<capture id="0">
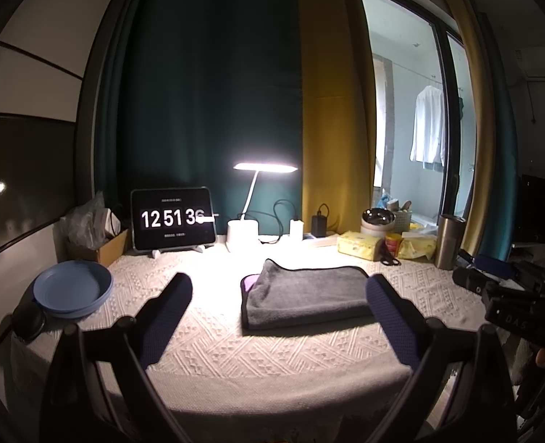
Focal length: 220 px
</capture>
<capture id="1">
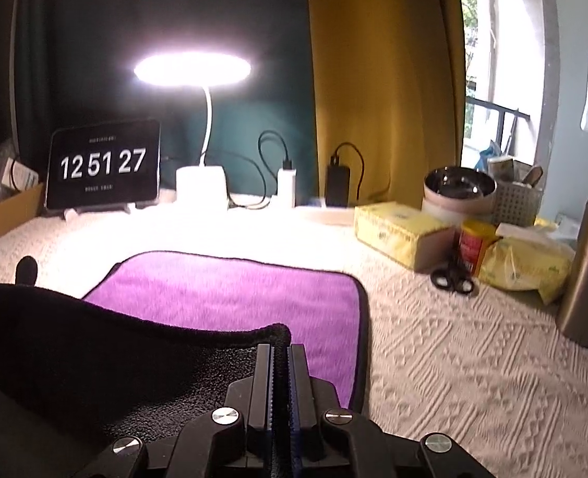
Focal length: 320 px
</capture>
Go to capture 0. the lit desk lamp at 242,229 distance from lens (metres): 0.66
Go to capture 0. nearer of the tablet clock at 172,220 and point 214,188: tablet clock at 172,220
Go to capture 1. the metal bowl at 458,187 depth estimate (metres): 0.46
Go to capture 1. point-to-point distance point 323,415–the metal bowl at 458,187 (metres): 0.48
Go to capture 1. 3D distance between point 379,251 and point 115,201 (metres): 0.48
